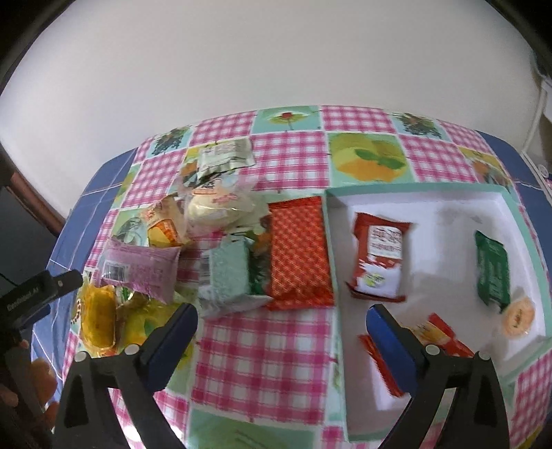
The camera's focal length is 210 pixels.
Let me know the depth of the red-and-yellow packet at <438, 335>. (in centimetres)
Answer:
10.3
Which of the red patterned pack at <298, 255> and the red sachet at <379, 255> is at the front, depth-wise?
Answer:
red sachet
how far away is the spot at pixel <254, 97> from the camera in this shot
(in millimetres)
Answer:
328
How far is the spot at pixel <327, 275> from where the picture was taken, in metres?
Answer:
0.182
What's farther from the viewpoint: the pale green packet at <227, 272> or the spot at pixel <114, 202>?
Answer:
spot at pixel <114, 202>
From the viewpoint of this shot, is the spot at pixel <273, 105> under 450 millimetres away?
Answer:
yep
